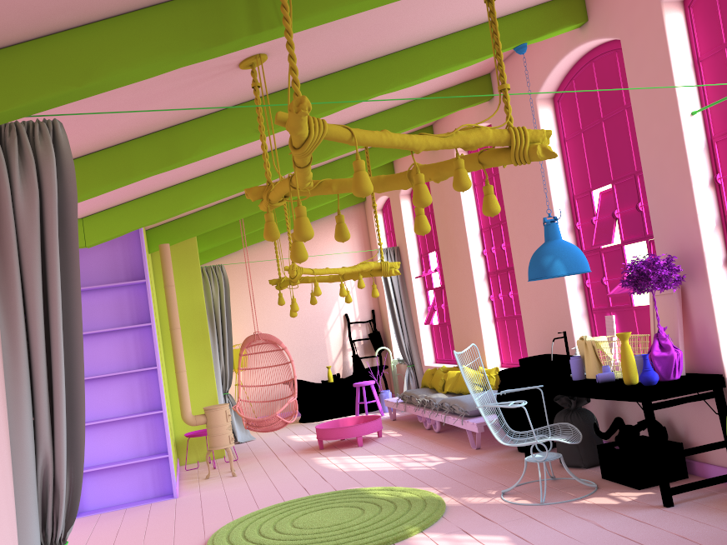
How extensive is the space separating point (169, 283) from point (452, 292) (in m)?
3.87

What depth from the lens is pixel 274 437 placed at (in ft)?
37.1

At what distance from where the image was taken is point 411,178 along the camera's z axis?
444cm

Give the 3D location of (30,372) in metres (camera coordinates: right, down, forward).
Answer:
(-1.61, 0.48, 3.62)

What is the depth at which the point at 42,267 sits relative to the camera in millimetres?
3616

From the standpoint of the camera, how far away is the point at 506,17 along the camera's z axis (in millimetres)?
6167

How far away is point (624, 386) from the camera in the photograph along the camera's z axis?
5.40m

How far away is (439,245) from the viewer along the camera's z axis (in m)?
10.6

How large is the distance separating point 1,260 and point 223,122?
7.78 feet

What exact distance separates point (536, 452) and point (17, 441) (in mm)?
5326

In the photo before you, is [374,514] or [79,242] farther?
[79,242]

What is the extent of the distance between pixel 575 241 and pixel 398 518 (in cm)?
337

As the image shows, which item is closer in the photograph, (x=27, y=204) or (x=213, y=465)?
(x=27, y=204)

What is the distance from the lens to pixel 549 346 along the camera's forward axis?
7.78 meters

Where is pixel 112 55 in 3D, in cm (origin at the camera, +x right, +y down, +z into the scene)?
(-114, -99, 340)

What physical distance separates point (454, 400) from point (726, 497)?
13.0ft

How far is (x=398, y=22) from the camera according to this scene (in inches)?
204

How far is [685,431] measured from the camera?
5757 millimetres

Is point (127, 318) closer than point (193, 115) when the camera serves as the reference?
No

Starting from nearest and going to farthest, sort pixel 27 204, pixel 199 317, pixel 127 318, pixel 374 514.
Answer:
1. pixel 27 204
2. pixel 374 514
3. pixel 127 318
4. pixel 199 317

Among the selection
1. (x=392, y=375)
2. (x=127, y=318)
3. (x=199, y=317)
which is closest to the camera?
(x=127, y=318)

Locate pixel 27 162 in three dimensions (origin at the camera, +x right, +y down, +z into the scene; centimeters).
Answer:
(-160, -52, 358)

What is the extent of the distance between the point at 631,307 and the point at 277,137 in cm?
368
